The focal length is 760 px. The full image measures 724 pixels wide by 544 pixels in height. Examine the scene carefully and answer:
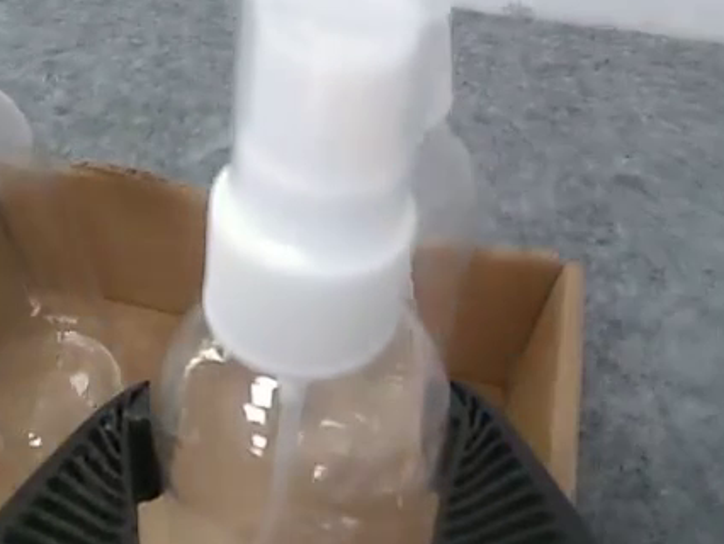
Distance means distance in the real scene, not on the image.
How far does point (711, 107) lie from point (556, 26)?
0.078 meters

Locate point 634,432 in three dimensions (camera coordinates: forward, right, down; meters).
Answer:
(0.227, 0.079, 0.046)

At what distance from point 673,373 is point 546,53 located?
0.164 meters

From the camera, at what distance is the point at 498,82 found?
1.080ft

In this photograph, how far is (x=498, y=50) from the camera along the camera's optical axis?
1.124 ft

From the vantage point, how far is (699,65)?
1.109ft

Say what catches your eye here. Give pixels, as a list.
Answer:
- bottle (299, 345)
- cardboard box (546, 330)

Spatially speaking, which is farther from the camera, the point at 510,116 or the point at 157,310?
the point at 510,116

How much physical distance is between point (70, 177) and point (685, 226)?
0.687 feet

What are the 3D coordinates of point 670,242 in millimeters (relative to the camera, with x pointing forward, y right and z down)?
(276, 109, -11)

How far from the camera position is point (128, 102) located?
1.152 ft

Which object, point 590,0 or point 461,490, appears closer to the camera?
point 461,490

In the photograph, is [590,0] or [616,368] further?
[590,0]

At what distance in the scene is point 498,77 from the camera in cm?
33.2

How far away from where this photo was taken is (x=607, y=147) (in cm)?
30.7

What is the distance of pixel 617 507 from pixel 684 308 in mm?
77

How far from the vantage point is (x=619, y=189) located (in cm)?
29.2

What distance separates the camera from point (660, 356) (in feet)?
0.802
